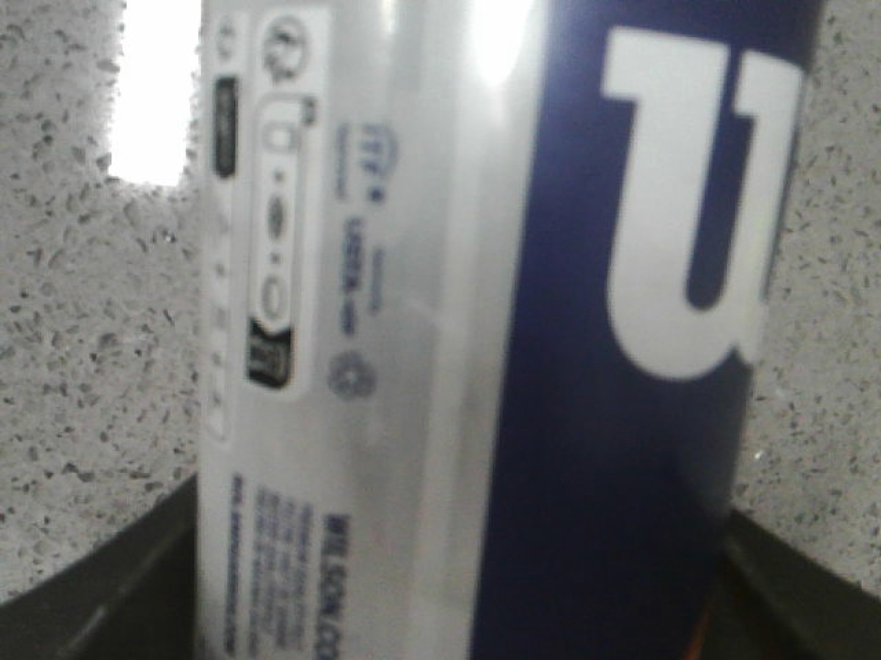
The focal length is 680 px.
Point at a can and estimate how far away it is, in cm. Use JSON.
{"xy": [490, 216], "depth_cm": 6.7}
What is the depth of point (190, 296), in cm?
13.5
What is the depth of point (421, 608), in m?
0.077
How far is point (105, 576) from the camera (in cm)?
7.6
